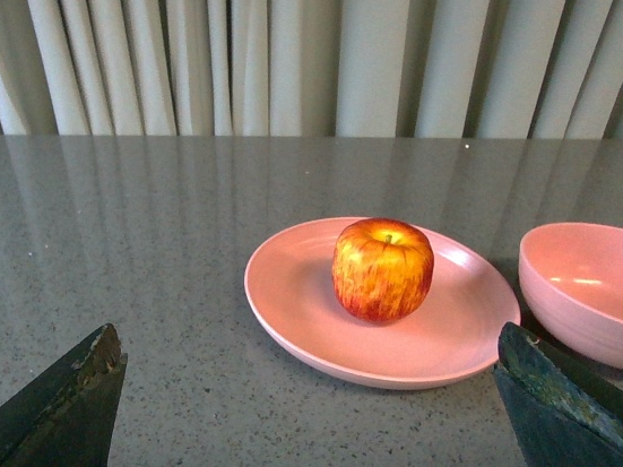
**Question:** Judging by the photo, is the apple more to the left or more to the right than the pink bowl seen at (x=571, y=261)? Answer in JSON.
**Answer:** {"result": "left"}

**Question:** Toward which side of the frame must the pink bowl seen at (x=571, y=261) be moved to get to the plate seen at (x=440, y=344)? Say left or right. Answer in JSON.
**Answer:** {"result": "left"}

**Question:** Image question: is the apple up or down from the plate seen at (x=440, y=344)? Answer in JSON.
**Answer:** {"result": "up"}

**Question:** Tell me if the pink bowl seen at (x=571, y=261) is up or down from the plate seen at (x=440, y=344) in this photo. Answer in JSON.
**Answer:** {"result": "up"}

